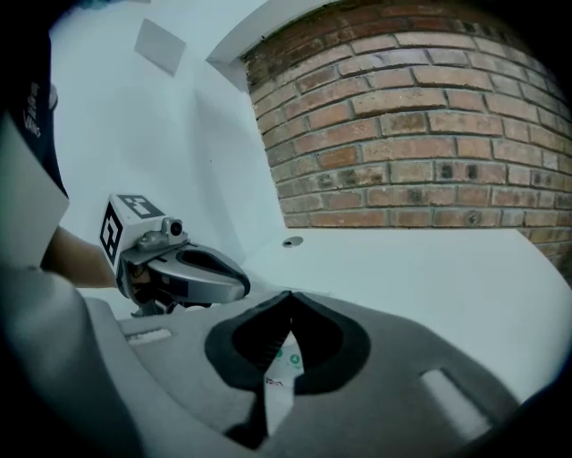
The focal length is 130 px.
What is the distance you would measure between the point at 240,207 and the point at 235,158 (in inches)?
5.86

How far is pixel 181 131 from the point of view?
0.247m

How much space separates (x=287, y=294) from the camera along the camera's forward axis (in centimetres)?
10.5

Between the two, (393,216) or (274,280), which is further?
(393,216)

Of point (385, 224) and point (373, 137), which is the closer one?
point (373, 137)

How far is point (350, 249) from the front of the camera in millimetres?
321

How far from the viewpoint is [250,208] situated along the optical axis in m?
0.422

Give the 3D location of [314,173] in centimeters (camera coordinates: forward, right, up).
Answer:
(39.2, 7.6, 16.4)

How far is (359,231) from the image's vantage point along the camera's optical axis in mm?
380

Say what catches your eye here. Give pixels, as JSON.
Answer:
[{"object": "pack", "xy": [279, 371]}]

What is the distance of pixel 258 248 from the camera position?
1.461 feet

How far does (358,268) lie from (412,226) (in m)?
0.220

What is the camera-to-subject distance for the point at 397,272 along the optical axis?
0.216 meters

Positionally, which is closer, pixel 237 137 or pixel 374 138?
pixel 374 138

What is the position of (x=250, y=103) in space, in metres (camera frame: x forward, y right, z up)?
(0.381, -0.139, 0.449)

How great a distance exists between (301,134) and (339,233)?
1.050ft

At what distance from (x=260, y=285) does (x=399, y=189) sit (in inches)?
16.37

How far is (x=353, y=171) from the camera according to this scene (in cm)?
33.2
